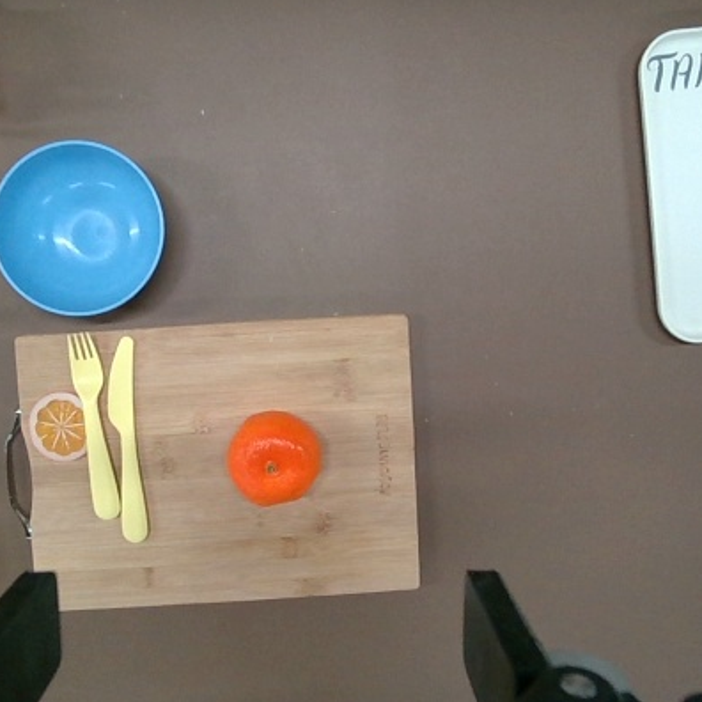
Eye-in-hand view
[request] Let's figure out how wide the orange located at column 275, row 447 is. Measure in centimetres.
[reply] 7.0 cm.
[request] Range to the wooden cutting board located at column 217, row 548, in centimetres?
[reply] 58.2 cm.
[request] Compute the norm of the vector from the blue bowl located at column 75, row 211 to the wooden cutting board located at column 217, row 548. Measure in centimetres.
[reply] 30.4 cm.
